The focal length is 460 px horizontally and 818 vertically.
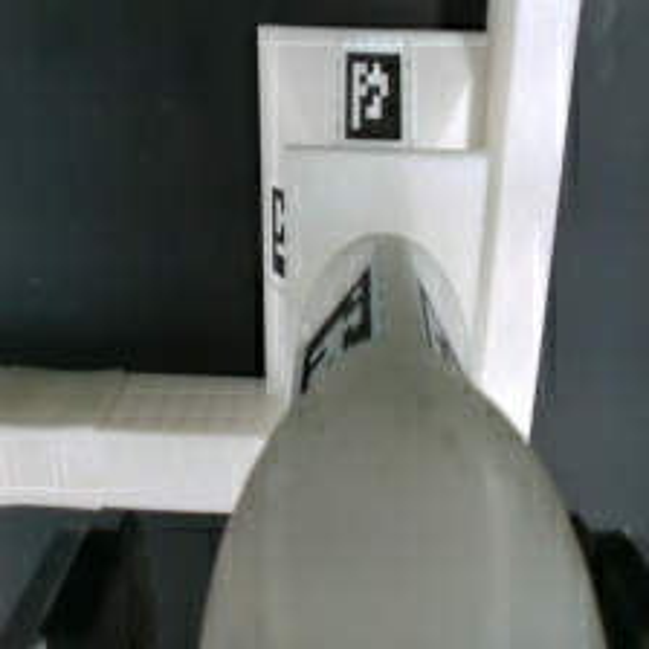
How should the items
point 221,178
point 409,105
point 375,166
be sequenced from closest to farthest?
point 375,166 → point 409,105 → point 221,178

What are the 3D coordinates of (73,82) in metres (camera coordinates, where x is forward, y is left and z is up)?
(0.182, 0.101, 0.053)

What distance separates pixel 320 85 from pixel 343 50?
0.44 inches

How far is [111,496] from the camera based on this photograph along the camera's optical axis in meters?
0.186

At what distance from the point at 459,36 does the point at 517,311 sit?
0.199 ft

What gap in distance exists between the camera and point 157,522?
22.7 cm

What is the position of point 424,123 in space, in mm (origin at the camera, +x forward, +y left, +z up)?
(168, -35, 41)

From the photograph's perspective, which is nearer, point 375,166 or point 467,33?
point 375,166

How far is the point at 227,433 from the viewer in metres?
0.183

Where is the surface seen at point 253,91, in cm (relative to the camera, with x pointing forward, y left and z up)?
(18.3, 3.0, 5.1)

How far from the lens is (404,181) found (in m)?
0.128

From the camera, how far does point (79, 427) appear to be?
18.2 cm

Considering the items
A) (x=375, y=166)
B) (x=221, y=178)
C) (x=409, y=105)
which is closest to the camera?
(x=375, y=166)

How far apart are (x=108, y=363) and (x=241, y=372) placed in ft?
0.197

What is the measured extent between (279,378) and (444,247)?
0.298ft

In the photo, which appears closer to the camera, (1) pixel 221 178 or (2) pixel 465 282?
(2) pixel 465 282

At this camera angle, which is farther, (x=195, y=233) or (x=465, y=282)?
(x=195, y=233)

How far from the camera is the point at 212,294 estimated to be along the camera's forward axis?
201 millimetres

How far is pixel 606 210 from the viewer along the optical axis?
0.630ft

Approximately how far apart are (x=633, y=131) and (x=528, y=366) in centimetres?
7.2

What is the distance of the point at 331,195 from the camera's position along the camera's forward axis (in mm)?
128

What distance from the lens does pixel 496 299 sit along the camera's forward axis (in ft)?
0.552

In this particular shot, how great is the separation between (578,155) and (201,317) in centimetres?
16.3
